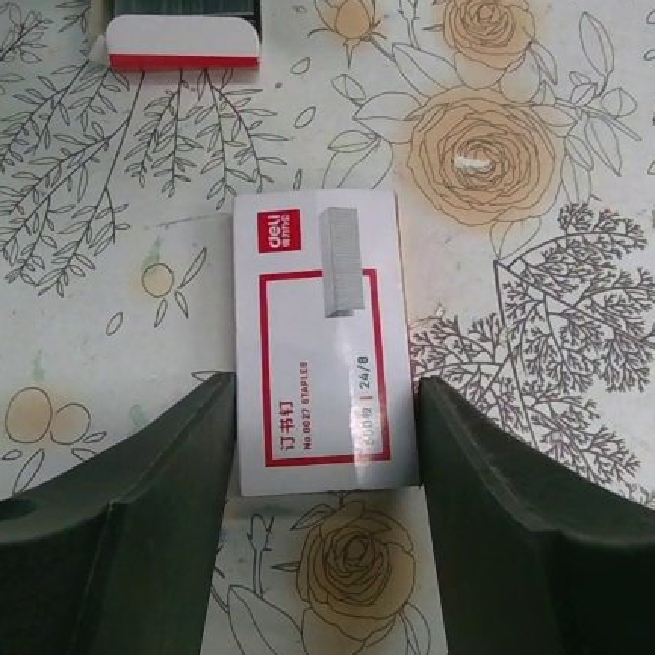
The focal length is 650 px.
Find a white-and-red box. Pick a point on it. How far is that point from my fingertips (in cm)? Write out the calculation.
Where the fingertips would meet: pixel (329, 387), depth ≈ 14.9 cm
White-and-red box: pixel (324, 366), depth ≈ 14.2 cm
Forward = object depth - fingertip depth = 14.2 - 14.9 = -0.7 cm
Right of the fingertips ≈ -0.1 cm
Down from the fingertips ≈ -0.5 cm
Total distance = sqrt(forward^2 + right^2 + down^2) = sqrt((-0.7)^2 + (-0.1)^2 + (-0.5)^2) = 0.9 cm
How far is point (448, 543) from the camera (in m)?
0.111
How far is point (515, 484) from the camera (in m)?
0.084
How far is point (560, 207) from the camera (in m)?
0.167
